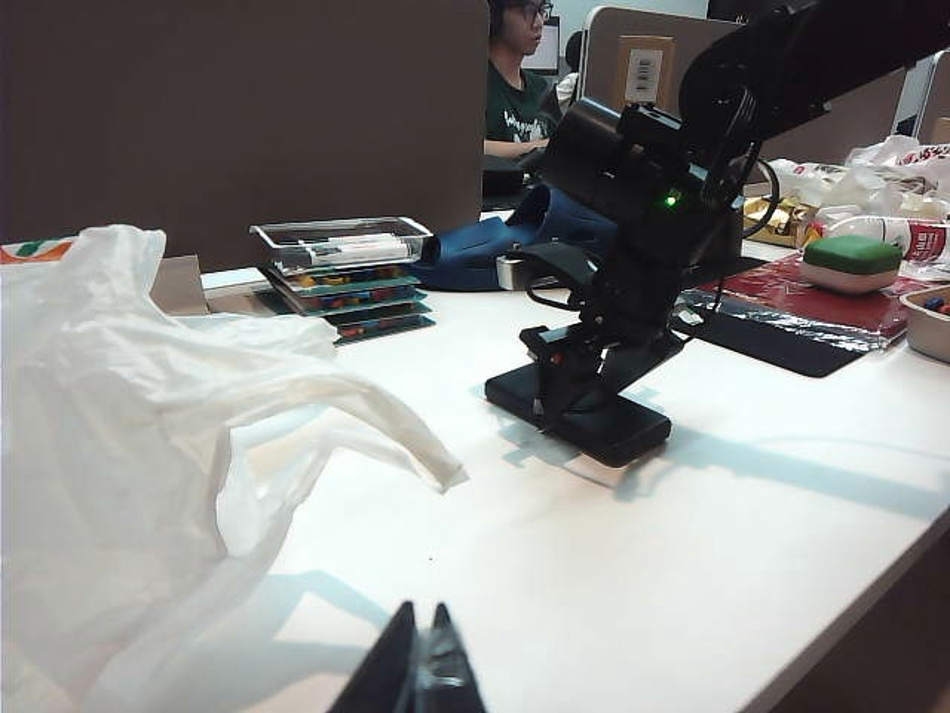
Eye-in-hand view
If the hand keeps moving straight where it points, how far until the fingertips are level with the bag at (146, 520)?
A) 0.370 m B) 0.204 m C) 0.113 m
C) 0.113 m
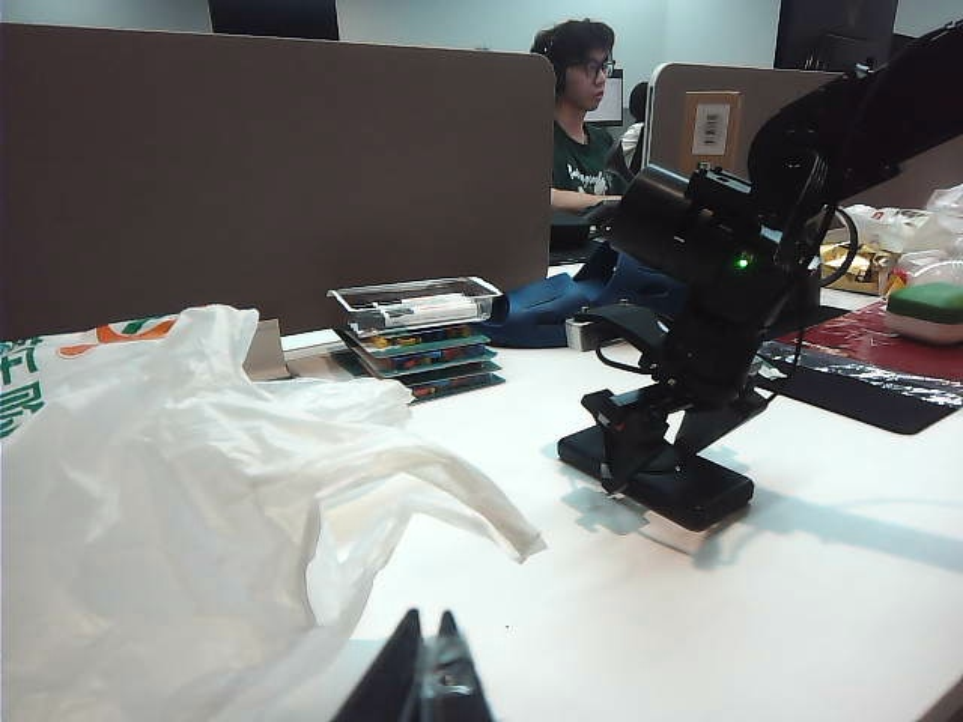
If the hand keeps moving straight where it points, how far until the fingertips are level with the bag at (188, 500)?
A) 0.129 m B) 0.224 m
A) 0.129 m
